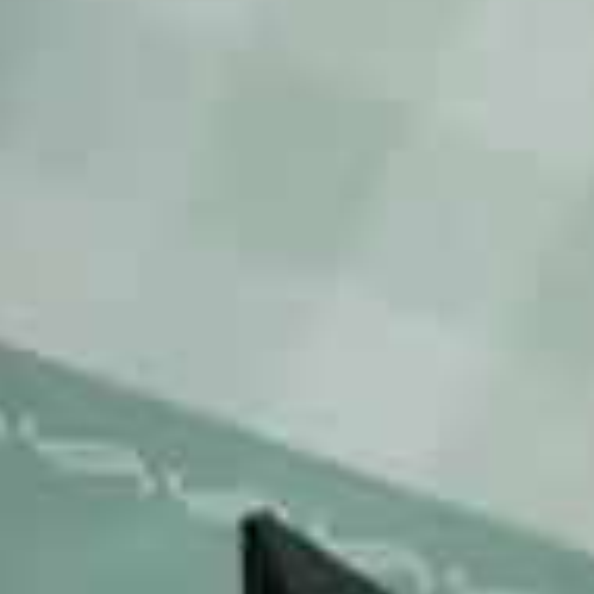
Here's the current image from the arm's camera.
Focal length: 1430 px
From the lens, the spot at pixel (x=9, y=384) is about 32 cm away.
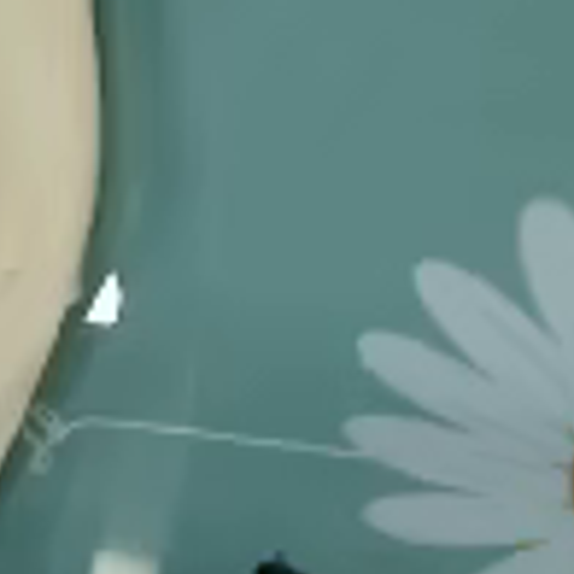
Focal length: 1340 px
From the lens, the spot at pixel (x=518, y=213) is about 23 cm away.
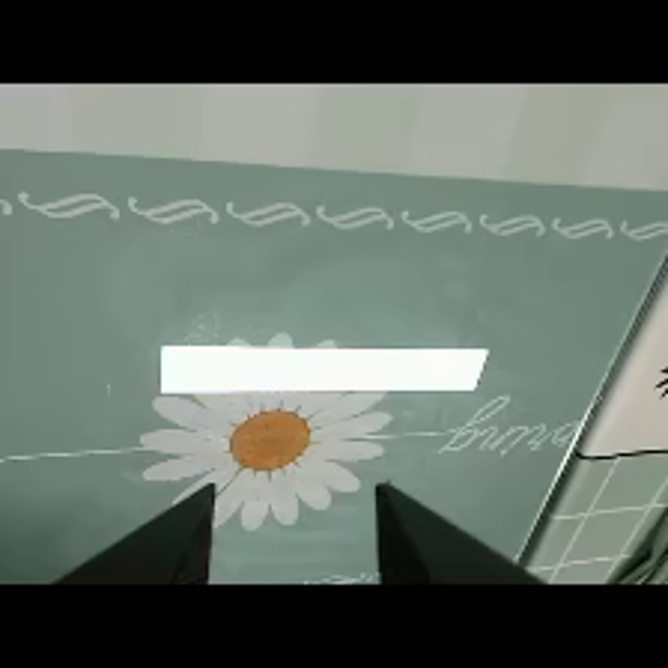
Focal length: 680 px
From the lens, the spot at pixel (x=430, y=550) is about 15 cm away.
